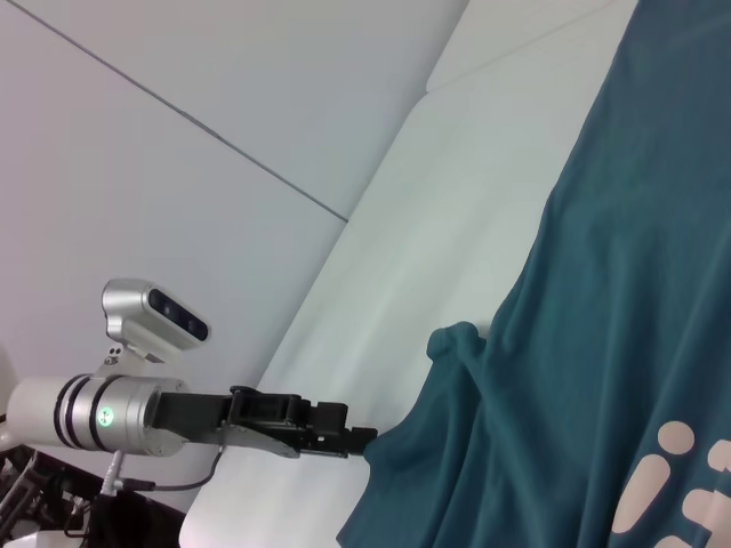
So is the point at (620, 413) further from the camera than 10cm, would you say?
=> yes
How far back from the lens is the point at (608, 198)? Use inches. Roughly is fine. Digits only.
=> 16
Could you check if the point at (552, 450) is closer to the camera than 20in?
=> yes
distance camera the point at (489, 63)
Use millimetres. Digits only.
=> 715
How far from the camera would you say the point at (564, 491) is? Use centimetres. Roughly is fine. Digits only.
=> 32
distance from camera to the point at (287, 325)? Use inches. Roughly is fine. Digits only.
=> 33
